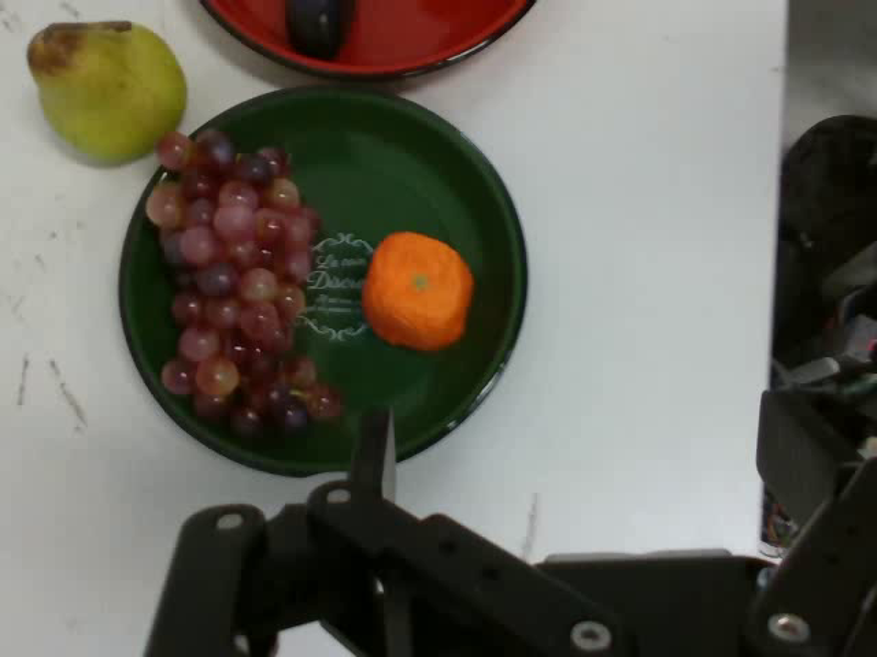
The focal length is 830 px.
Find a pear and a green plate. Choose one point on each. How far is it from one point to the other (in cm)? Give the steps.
Pear: at (106, 86), depth: about 43.0 cm
Green plate: at (459, 170), depth: about 45.3 cm
Difference in the image plane: about 18.6 cm
Depth difference = 45.3 - 43.0 = 2.3 cm
Distance = sqrt(difference in the image plane^2 + depth difference^2) = sqrt(18.6^2 + 2.3^2) = 18.7 cm
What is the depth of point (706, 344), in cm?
45.2
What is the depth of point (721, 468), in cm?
43.6
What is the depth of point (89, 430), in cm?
43.9
